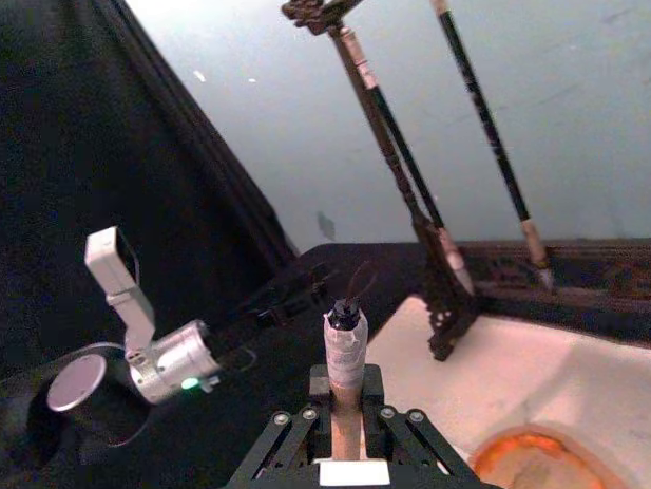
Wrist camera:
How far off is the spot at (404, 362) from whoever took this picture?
Around 45.7 cm.

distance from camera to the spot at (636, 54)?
Around 34.3 cm.

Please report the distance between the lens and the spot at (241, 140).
Around 94.2 cm.

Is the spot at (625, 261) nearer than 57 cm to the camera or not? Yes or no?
Yes.

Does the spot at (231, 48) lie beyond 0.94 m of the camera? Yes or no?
No.

